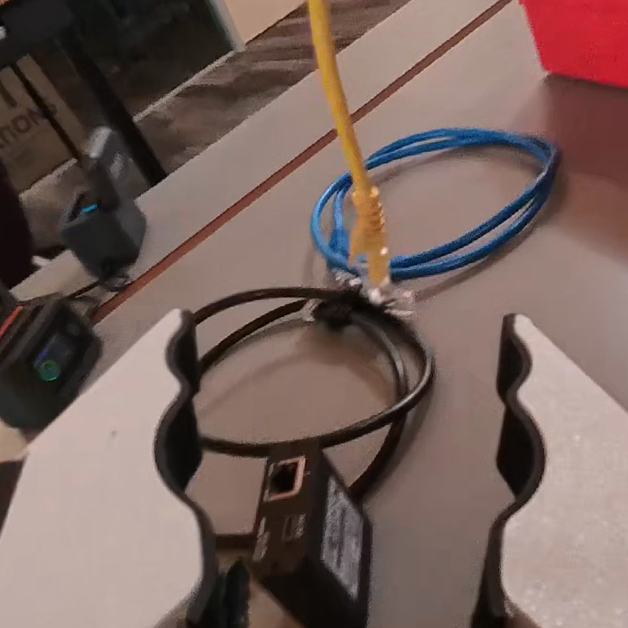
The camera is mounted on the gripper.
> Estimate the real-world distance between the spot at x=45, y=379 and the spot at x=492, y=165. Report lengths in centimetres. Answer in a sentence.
The distance is about 31.3 cm.
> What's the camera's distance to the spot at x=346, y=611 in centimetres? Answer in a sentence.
It's 19.9 cm away.
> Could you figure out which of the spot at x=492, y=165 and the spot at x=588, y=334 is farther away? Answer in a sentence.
The spot at x=492, y=165 is deeper.
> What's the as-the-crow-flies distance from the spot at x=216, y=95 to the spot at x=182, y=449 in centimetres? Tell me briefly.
roughly 378.2 cm
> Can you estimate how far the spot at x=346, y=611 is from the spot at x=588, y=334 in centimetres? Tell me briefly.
Close to 15.9 cm.
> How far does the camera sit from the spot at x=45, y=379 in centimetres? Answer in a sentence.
The depth is 39.4 cm.
